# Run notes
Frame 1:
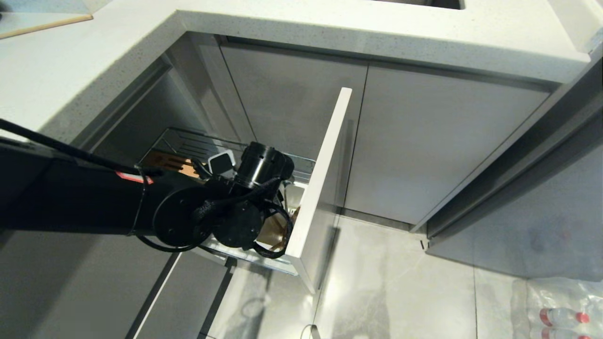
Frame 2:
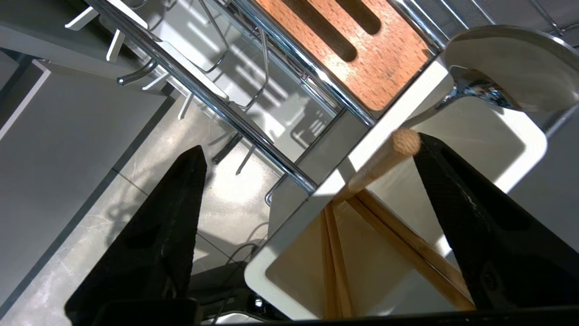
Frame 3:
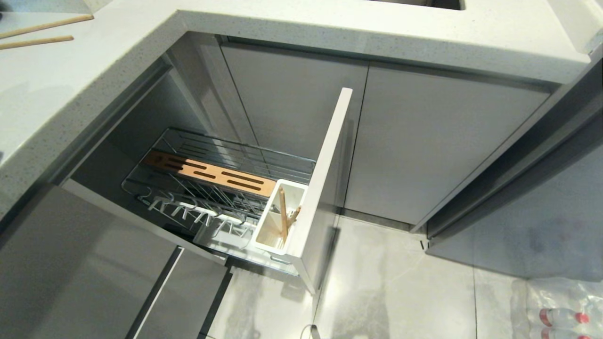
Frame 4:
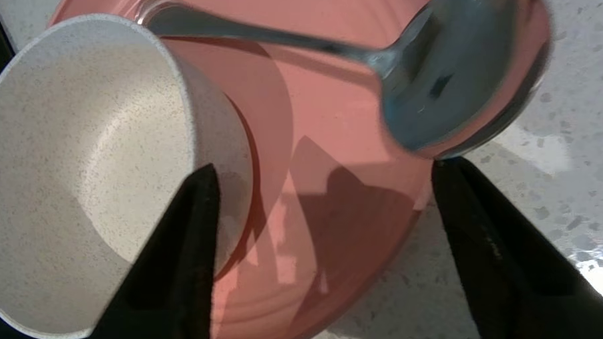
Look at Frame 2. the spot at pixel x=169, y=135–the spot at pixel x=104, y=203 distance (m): 0.257
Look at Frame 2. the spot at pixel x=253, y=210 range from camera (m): 0.770
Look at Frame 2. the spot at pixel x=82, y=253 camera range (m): 0.793
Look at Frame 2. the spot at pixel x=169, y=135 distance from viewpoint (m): 0.723
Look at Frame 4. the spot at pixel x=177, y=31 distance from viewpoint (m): 0.229
